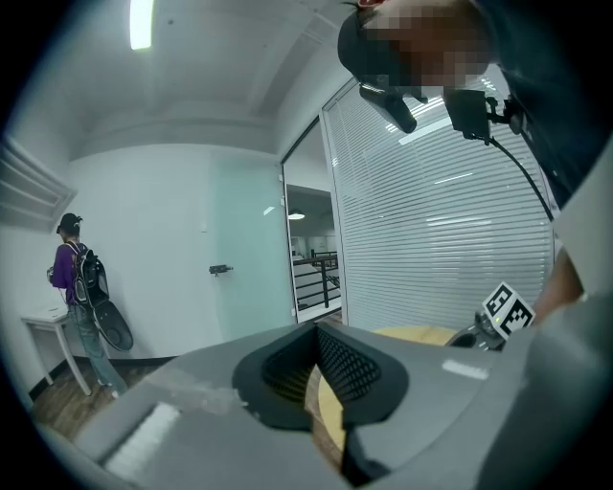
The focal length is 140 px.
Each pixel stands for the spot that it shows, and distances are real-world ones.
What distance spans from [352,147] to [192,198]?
61.17 inches

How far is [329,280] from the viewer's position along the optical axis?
271.9 centimetres

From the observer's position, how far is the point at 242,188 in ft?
4.855

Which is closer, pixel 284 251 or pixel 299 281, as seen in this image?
pixel 284 251

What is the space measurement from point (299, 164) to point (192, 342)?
8.850ft

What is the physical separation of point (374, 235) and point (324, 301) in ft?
6.247

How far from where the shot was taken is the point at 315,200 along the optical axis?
2.825 meters

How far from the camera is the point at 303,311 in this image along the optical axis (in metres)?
2.084

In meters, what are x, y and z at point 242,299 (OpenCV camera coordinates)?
(-0.716, 0.545, 1.420)

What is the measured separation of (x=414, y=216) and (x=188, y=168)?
203.9 cm

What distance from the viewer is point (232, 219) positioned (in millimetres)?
1416

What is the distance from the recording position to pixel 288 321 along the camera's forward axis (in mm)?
1683

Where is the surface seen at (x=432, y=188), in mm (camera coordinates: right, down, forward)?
(555, -274, 511)

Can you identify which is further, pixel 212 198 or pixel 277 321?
pixel 277 321

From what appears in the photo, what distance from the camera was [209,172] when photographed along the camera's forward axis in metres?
1.295

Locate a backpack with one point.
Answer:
(77, 286)

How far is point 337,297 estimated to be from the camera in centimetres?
271.7

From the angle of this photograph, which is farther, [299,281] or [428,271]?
[299,281]
